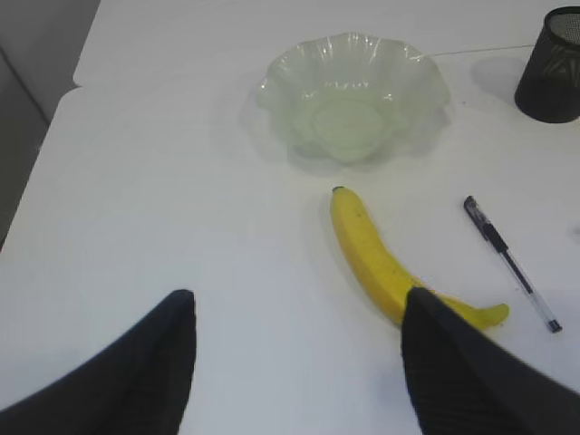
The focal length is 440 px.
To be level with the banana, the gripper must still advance 10.0 inches.
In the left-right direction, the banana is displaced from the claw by 2.7 inches to the right.
